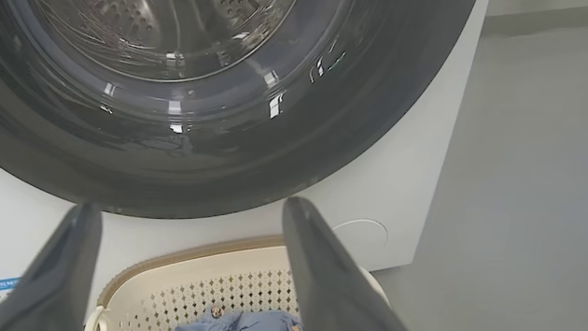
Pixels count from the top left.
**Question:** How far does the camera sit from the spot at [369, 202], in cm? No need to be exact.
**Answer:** The depth is 57 cm.

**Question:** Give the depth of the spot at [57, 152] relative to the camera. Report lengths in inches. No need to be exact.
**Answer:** Looks like 15 in.

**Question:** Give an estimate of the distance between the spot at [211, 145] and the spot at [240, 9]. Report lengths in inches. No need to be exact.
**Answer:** My estimate is 5 in.

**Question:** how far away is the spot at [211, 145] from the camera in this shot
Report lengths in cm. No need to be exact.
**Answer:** 42 cm, roughly.

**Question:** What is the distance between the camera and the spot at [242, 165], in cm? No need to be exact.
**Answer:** I'd estimate 43 cm.

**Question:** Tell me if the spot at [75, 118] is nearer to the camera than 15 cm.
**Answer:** No.

